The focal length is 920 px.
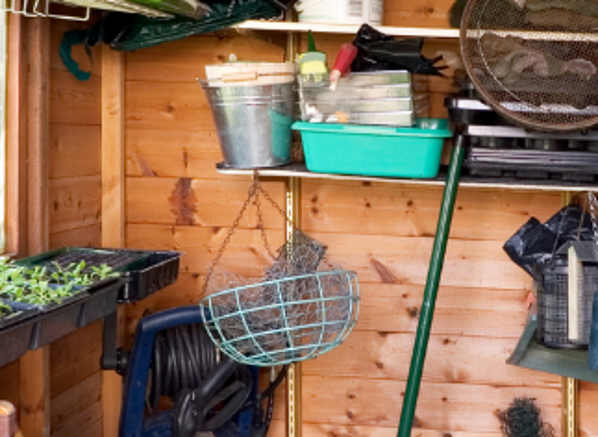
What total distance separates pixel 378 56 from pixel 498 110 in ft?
1.25

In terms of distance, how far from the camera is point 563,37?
7.05ft

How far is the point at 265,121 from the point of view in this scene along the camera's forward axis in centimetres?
241

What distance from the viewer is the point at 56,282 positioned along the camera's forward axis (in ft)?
6.61

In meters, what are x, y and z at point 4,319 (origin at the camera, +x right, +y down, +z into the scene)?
(-0.52, 0.17, 1.71)

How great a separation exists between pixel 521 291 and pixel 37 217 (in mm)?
1360

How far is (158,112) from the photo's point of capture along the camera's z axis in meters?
2.86

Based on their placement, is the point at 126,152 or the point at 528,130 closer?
the point at 528,130

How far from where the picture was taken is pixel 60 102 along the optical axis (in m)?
2.57

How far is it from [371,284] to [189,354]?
1.91ft

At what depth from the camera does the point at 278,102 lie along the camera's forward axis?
244 centimetres

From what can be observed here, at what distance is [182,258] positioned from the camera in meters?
2.88

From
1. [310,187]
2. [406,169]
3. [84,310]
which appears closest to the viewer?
[84,310]

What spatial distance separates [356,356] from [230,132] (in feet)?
2.72

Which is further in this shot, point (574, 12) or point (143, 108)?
point (143, 108)

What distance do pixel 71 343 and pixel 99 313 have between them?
67 cm

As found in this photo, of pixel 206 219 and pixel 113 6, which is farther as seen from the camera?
pixel 206 219

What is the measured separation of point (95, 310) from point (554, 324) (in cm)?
114

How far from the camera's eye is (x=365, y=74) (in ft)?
7.65

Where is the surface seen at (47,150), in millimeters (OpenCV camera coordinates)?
(-644, -178, 2447)

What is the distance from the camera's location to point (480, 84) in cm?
219

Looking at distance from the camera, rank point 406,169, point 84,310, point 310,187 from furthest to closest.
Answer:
1. point 310,187
2. point 406,169
3. point 84,310

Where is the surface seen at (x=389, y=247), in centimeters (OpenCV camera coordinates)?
(27, 8, 276)
